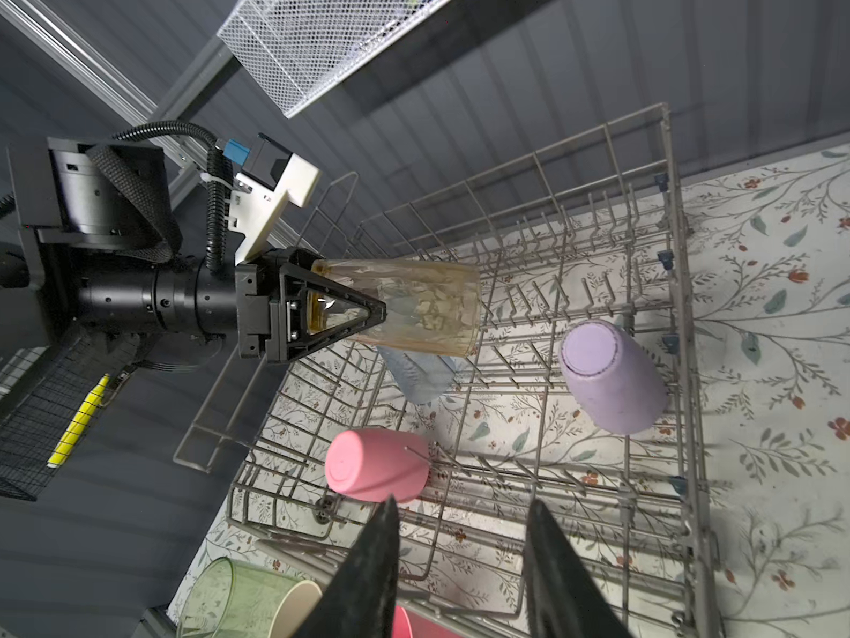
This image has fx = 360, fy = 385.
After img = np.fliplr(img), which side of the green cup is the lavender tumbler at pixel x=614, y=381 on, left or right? left
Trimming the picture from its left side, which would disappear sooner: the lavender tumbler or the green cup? the green cup
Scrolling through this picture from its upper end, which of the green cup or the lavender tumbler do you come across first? the lavender tumbler
